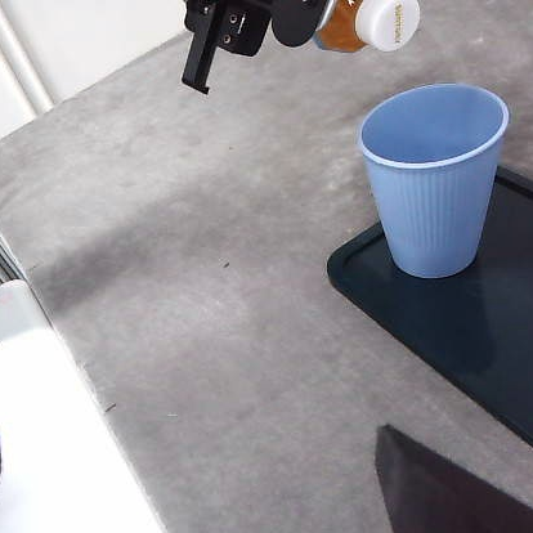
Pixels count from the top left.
the move, not forward, that aims the claw at the held bottle @ 371,25?
A) left by 11 cm, then up by 10 cm
B) left by 11 cm, then down by 10 cm
C) right by 11 cm, then down by 10 cm
D) right by 11 cm, then up by 10 cm
D)
How far must the arm move sideways so the gripper is aligned with the white platform @ 23,491?
A) right by 12 cm
B) left by 12 cm
B)
Up or down, going by the wrist camera, to point the end effector at the white platform @ 23,491?
A) down
B) up
A)
You're trying to reach the tray @ 525,323. Move left or right?
A) left
B) right
B)
